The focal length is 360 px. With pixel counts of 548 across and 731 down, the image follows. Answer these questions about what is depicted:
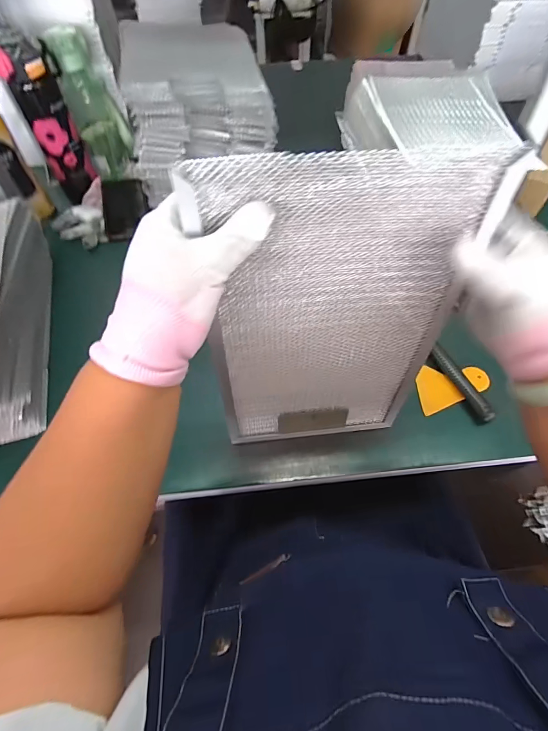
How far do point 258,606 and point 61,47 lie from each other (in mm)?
839

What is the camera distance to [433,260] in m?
0.266

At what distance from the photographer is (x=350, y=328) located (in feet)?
1.059

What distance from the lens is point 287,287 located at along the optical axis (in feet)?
0.919

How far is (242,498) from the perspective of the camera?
1.745 ft

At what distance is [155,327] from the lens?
0.212m

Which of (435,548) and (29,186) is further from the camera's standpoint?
(29,186)

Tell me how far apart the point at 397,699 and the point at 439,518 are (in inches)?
15.19

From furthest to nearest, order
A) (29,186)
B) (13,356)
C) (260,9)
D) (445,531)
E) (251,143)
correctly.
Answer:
(260,9) > (29,186) > (251,143) > (445,531) > (13,356)

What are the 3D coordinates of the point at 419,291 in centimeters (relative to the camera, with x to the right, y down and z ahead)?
(11.7, -5.9, 29.0)

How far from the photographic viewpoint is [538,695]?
0.172 m

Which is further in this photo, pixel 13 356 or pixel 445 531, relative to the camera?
pixel 445 531

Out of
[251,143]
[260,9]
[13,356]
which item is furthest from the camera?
[260,9]

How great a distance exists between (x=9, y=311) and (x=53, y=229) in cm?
28.0

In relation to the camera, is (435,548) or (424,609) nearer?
(424,609)

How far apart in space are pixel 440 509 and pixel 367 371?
279mm

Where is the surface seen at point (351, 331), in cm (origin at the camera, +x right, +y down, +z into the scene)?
(7.0, -3.0, 32.6)

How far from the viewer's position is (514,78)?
835 mm

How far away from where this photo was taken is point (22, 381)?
1.475ft

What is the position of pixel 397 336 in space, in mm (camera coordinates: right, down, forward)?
(114, -26, 333)

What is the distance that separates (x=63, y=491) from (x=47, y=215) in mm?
677

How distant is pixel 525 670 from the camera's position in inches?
7.28

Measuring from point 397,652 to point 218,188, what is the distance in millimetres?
276
